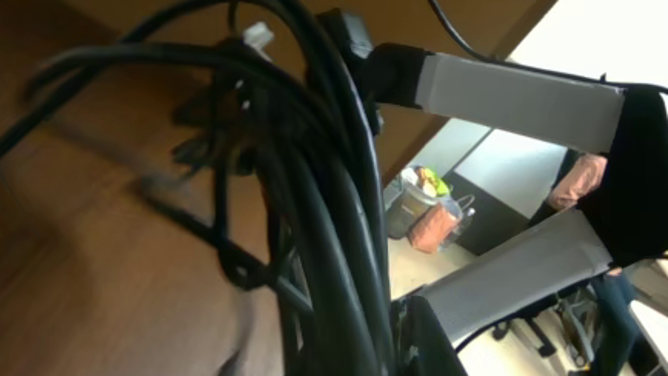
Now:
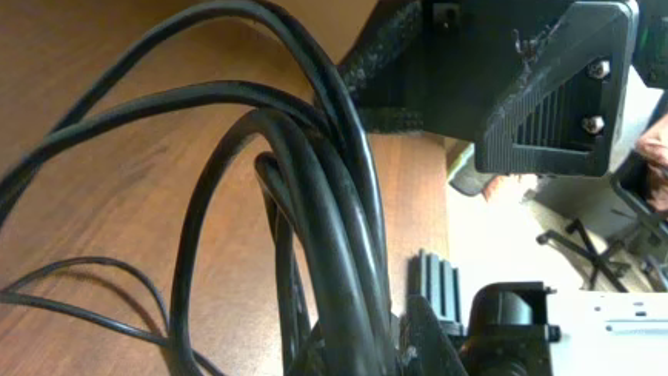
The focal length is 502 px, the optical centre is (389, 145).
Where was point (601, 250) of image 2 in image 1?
hidden
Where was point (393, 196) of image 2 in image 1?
hidden
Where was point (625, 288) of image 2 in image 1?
[539, 328]
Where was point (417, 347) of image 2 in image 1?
on the gripper
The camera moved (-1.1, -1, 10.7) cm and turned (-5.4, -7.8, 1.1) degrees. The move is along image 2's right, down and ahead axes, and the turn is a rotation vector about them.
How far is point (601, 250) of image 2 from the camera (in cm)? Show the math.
In image 1: hidden, so can't triangulate
Depth ≈ 272.9 cm
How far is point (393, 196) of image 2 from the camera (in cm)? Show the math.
In image 1: hidden, so can't triangulate
Depth ≈ 71.1 cm
